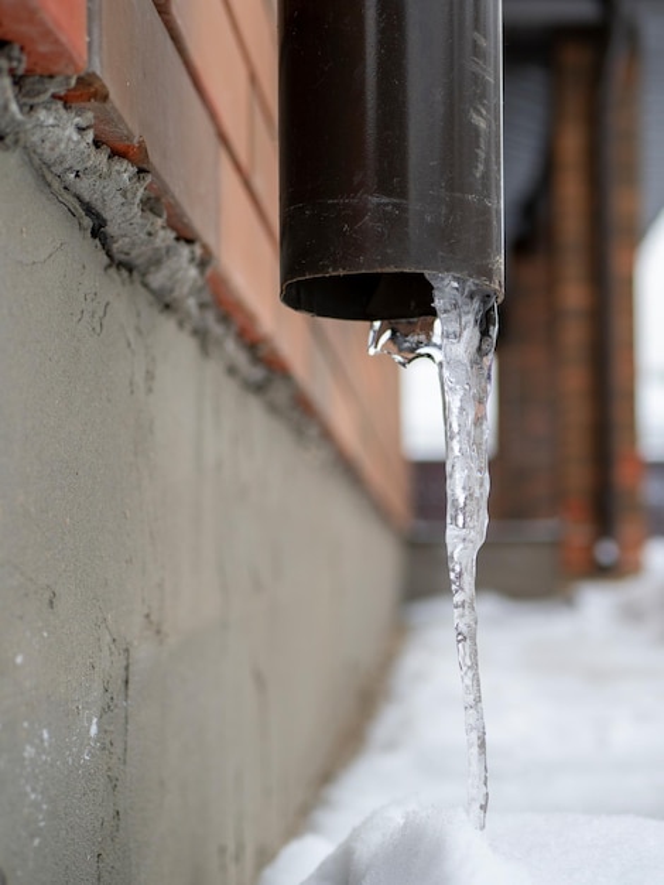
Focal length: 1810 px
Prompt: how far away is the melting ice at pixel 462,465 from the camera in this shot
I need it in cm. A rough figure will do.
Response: Maybe 80 centimetres.

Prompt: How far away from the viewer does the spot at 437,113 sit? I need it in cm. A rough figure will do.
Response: That's 77 centimetres.

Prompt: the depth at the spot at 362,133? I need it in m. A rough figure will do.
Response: It's roughly 0.78 metres from the lens.

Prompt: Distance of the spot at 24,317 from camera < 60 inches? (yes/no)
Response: Yes

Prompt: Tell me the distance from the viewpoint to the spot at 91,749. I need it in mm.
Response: It's roughly 765 millimetres from the lens.

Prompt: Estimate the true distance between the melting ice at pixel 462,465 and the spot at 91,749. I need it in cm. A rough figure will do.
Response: Roughly 20 centimetres.

